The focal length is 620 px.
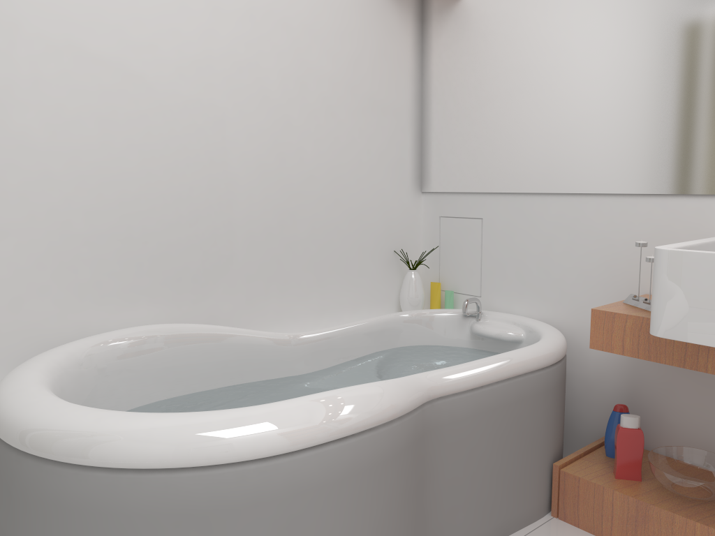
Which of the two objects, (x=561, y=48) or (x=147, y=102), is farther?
(x=561, y=48)

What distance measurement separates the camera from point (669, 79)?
195 centimetres

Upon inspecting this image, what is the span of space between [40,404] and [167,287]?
0.85m

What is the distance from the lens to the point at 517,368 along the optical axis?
73.0 inches

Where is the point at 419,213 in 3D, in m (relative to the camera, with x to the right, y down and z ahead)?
(0.28, -0.25, 2.82)

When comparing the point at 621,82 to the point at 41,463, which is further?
the point at 621,82

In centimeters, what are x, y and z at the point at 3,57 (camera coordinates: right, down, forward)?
(-97, -58, 169)

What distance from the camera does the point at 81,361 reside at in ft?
5.48

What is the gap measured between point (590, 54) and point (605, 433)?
1.29 metres

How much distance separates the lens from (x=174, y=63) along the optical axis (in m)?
2.00

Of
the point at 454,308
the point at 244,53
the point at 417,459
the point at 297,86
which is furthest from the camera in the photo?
the point at 454,308

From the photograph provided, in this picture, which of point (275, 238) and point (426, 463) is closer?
point (426, 463)

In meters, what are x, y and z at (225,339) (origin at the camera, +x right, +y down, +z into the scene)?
(-0.43, 0.23, 2.03)

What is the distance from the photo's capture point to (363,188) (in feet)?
8.47

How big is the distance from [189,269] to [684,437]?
1.74 metres

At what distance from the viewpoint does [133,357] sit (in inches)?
72.6

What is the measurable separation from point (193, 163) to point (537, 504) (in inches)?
62.6

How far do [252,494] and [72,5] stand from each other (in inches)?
58.5

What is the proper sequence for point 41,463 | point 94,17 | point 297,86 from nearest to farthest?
point 41,463 < point 94,17 < point 297,86

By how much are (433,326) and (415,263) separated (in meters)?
0.33

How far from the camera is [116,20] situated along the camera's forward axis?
6.16 feet

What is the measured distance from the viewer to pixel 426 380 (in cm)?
164

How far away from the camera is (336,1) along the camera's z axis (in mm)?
2397
